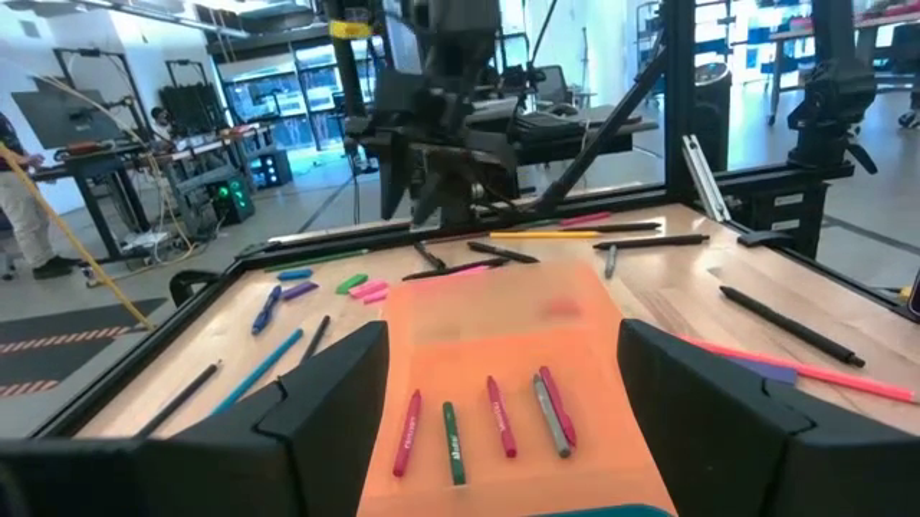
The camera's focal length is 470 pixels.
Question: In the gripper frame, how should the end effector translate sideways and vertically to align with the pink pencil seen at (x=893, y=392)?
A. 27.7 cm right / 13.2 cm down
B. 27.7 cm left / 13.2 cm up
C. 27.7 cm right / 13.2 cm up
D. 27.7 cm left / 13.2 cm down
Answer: A.

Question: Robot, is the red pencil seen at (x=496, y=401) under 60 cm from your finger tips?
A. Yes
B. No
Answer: A.

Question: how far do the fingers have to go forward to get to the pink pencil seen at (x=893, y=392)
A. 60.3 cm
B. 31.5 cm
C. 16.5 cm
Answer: C.

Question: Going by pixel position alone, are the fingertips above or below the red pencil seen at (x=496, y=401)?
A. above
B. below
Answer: A.

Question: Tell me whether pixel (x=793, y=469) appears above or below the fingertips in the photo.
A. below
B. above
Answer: A.

